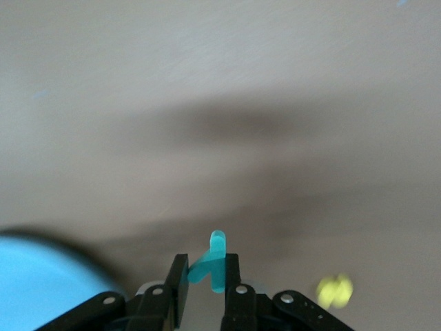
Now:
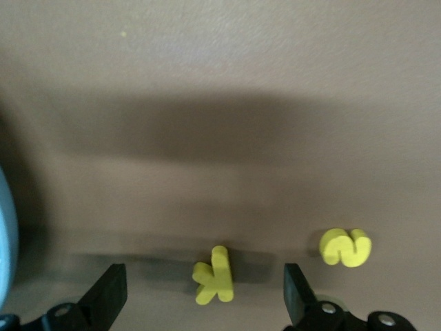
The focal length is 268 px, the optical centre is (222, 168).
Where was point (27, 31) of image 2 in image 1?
[118, 222]
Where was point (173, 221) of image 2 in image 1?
[221, 297]
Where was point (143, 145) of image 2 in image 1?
[192, 261]
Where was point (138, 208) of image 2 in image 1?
[198, 295]
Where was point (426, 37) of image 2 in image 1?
[335, 163]
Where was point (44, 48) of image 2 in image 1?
[127, 227]
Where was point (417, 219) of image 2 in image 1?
[380, 260]
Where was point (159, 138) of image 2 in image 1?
[199, 255]
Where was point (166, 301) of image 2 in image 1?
out of view
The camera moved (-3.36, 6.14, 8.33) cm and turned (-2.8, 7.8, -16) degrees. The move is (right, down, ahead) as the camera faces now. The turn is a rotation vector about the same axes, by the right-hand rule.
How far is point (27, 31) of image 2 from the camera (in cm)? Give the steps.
Same point in image 1: (118, 222)
Lens distortion: small
With the camera's turn undone = (118, 222) rotated by (2.8, -7.8, 16) degrees = (65, 174)
Disparity in y = 174 − 31 = 143 px
Pixels from centre = 174 − 168 = 6 px
Depth = (focal length × move down − pixels from centre × move ahead) ÷ disparity = (268 × 6.14 − 6 × 8.33) ÷ 143 = (1645.52 − 49.98) ÷ 143 = 1595.54 ÷ 143 = 11.2 cm
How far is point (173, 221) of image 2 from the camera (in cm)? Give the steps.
Same point in image 1: (221, 297)
Lens distortion: small
With the camera's turn undone = (221, 297) rotated by (2.8, -7.8, 16) degrees = (151, 273)
Disparity in y = 273 − 221 = 52 px
Pixels from centre = 273 − 168 = 105 px
Depth = (focal length × move down − pixels from centre × move ahead) ÷ disparity = (268 × 6.14 − 105 × 8.33) ÷ 52 = (1645.52 − 874.65) ÷ 52 = 770.87 ÷ 52 = 14.8 cm
